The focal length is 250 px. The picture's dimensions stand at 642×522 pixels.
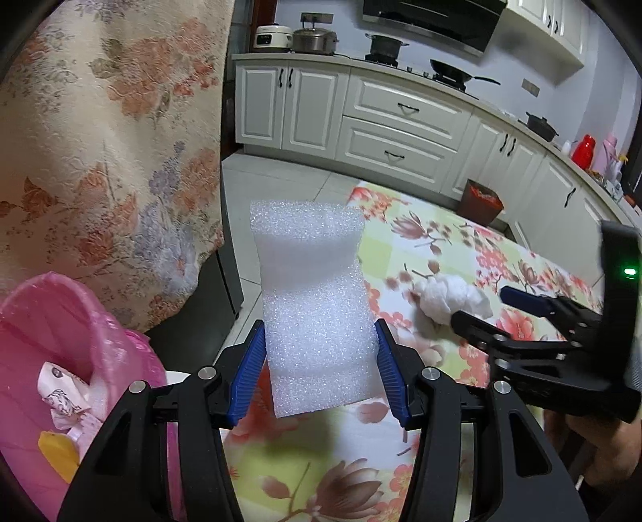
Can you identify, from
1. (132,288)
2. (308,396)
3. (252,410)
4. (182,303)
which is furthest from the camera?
(182,303)

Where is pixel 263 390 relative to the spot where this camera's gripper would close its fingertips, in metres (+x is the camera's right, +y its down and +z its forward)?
(-0.043, 0.057, 0.031)

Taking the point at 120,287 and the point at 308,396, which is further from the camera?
the point at 120,287

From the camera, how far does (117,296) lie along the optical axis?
23.0cm

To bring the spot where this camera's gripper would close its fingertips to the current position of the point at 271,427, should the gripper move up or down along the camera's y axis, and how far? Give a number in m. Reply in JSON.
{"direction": "down", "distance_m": 0.078}

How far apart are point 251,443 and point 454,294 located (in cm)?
19.5

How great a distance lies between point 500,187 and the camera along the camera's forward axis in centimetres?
126.8

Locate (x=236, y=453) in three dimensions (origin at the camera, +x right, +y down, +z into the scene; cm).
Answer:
(-5.9, 12.9, 12.6)

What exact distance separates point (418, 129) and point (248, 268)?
1.221m

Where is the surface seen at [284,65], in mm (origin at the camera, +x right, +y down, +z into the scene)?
(-233, -1216, 1133)

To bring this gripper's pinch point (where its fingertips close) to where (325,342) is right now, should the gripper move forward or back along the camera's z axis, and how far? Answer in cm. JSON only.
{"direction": "back", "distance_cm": 2.3}

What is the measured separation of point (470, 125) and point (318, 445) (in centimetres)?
159.7

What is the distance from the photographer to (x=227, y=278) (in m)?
0.669

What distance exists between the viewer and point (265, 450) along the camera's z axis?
13.2cm

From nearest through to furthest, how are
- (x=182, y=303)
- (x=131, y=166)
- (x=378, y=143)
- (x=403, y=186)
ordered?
1. (x=131, y=166)
2. (x=182, y=303)
3. (x=378, y=143)
4. (x=403, y=186)

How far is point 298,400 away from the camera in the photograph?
0.323 feet

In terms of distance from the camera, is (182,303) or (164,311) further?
(182,303)

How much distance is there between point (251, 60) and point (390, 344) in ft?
5.760

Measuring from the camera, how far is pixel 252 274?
3.249ft

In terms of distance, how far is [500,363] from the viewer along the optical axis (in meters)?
0.102

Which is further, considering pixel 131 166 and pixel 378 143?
pixel 378 143

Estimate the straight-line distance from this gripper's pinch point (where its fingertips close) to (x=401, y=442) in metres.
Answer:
0.115

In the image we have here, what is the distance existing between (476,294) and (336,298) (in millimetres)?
149

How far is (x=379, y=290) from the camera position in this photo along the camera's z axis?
0.775 feet

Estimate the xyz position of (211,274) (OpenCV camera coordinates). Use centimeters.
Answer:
(-27.6, 2.2, 57.4)

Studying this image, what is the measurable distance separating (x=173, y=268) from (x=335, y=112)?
1.379 metres

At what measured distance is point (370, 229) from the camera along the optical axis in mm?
297
